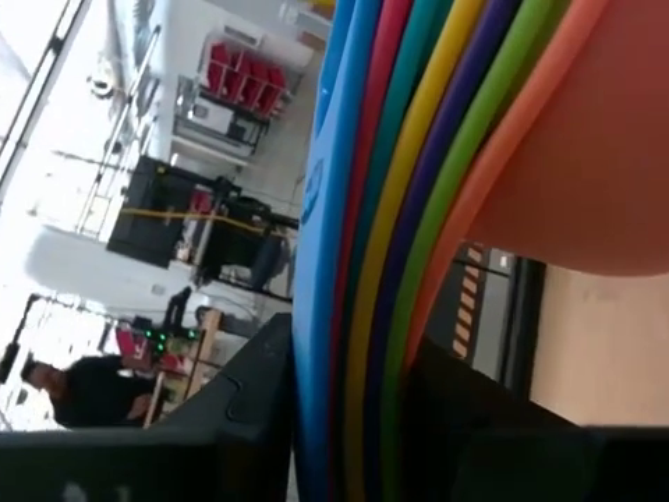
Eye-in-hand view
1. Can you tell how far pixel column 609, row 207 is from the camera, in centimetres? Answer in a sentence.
The camera sees pixel column 609, row 207 at a depth of 7 centimetres.
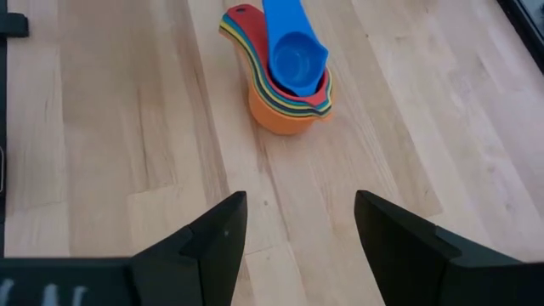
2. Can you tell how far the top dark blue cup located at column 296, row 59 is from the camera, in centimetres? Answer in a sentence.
The camera sees the top dark blue cup located at column 296, row 59 at a depth of 25 centimetres.
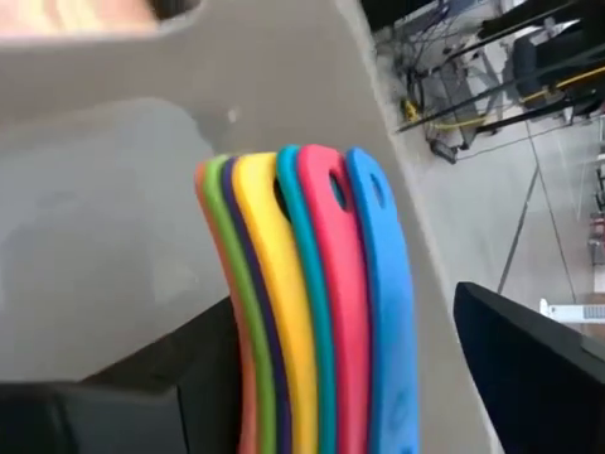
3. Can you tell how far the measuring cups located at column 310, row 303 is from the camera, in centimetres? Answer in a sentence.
The camera sees the measuring cups located at column 310, row 303 at a depth of 7 centimetres.
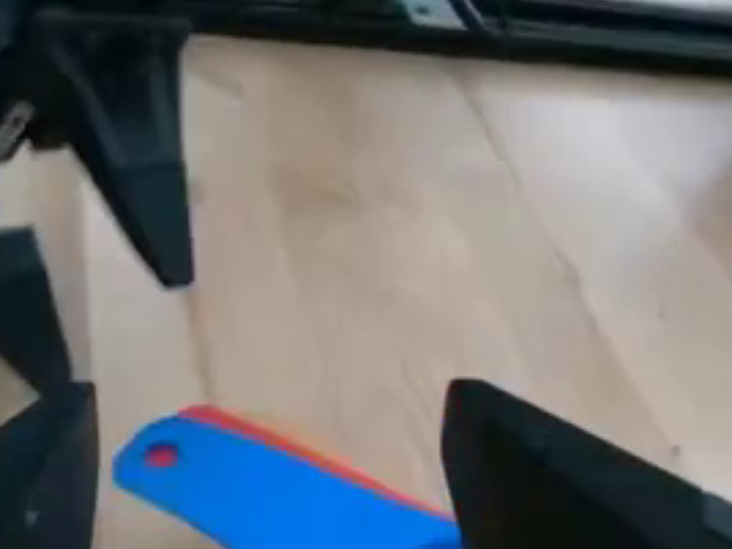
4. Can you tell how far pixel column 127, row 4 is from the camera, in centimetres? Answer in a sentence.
The camera sees pixel column 127, row 4 at a depth of 24 centimetres.
